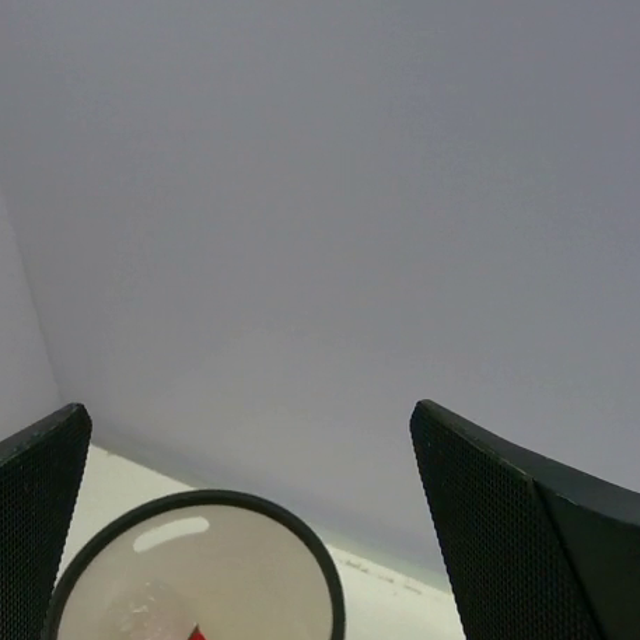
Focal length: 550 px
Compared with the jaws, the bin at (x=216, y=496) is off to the left.
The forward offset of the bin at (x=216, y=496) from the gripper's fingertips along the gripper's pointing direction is 10.1 centimeters.
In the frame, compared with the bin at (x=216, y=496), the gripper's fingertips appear higher.
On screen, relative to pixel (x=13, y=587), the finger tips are higher.
